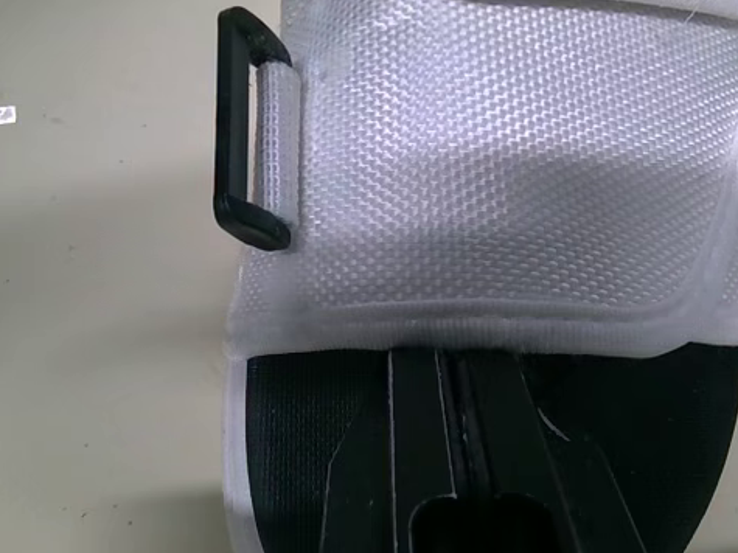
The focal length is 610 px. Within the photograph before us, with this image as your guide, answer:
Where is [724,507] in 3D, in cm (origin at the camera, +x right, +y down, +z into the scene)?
(7.2, 4.7, 11.6)

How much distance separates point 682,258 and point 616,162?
1.9cm

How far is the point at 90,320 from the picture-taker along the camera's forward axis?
0.120 meters

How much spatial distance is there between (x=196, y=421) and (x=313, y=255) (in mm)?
43

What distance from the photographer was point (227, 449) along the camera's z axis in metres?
0.108

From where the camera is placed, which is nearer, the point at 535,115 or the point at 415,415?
the point at 415,415

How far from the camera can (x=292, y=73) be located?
0.097m

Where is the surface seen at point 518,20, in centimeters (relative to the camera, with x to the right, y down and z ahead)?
(2.3, -4.0, 9.4)

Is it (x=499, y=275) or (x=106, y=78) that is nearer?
(x=499, y=275)

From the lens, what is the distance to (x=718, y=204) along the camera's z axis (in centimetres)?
9.7

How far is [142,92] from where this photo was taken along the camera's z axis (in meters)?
0.142

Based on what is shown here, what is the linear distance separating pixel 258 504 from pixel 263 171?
0.057 meters

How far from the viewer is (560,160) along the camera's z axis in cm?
9.0

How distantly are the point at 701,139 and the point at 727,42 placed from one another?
0.063 ft

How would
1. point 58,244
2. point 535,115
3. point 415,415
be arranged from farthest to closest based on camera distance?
1. point 58,244
2. point 535,115
3. point 415,415

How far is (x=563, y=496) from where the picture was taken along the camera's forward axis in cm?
6.0

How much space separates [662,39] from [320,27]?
0.056 meters

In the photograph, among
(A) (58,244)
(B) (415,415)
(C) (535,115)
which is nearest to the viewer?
(B) (415,415)

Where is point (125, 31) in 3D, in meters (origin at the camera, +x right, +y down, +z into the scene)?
(-0.058, -0.059, 0.148)

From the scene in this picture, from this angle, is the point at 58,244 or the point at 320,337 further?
the point at 58,244

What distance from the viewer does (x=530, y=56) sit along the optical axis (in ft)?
0.305

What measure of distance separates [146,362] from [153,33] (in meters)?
0.082

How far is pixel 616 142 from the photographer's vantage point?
0.092 metres
